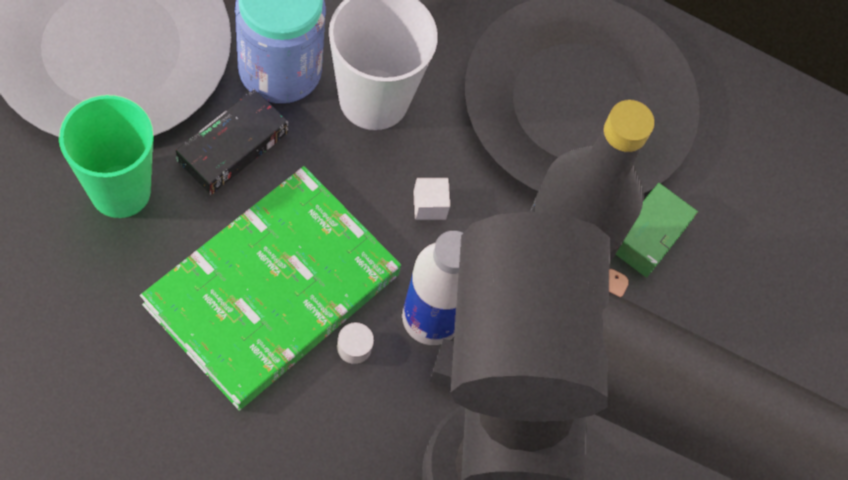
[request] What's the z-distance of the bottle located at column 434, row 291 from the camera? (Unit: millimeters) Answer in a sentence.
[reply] The camera is 1011 millimeters from the bottle located at column 434, row 291.
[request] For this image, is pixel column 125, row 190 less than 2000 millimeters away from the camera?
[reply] yes
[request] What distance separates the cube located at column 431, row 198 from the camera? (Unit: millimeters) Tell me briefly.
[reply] 1137 millimeters from the camera.
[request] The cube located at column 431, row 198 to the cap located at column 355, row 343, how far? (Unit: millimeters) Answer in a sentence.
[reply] I get 147 millimeters.
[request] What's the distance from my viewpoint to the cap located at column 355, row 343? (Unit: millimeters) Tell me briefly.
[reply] Maybe 1085 millimeters.
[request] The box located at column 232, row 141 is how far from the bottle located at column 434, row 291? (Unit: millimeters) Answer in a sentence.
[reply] The distance is about 252 millimeters.
